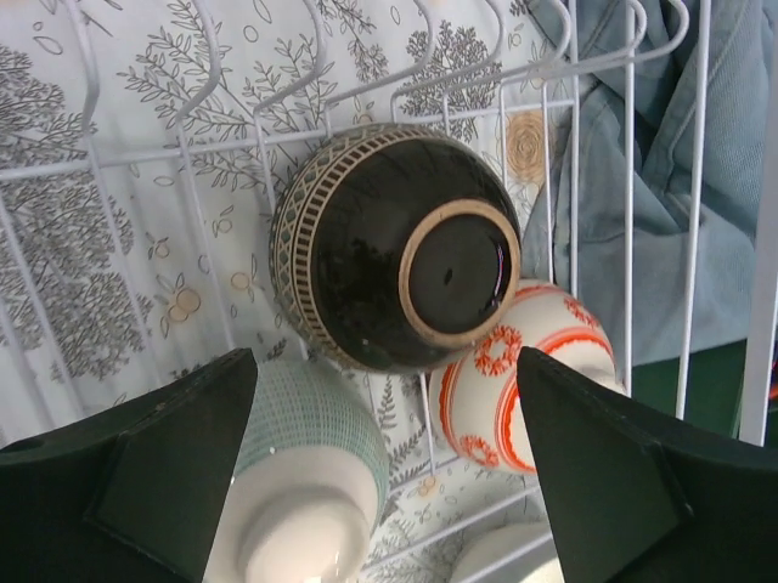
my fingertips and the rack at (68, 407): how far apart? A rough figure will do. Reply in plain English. 6 inches in a straight line.
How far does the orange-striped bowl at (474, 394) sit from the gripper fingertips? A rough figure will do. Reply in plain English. I'd put it at 4 inches.
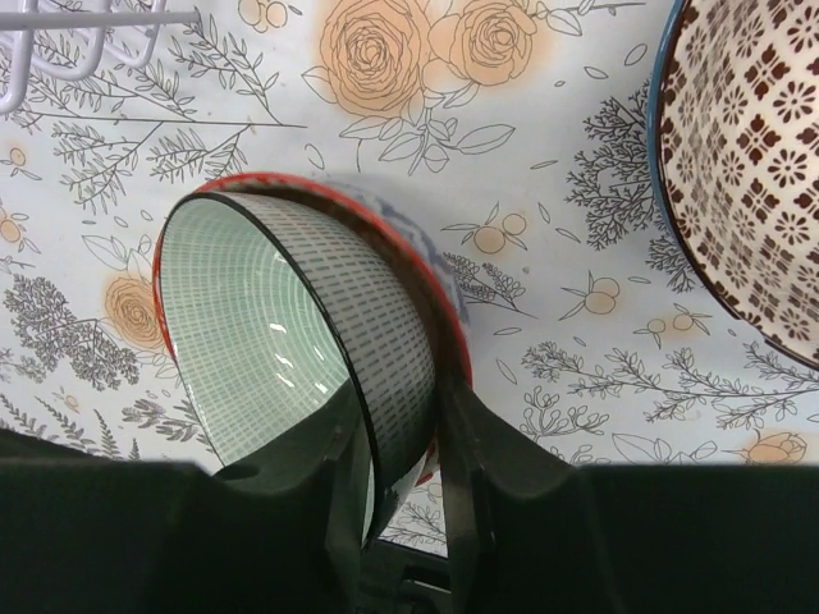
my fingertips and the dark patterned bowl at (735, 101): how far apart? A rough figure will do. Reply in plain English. 5 inches in a straight line.
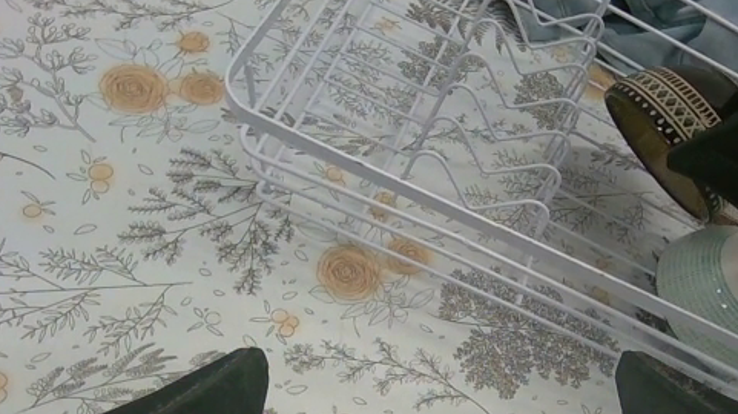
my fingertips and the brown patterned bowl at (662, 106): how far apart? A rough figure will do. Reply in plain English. 11 inches in a straight line.
